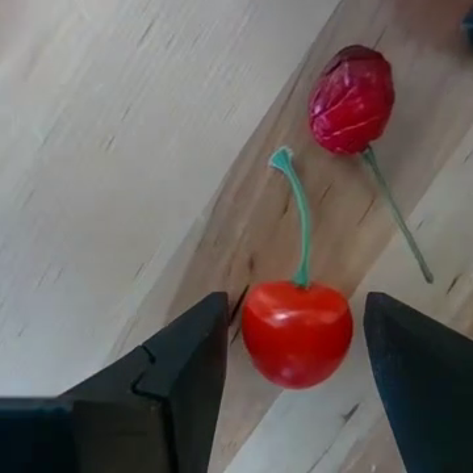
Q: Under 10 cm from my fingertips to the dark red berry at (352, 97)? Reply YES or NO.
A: YES
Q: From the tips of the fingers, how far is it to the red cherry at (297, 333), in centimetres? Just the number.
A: 1.3
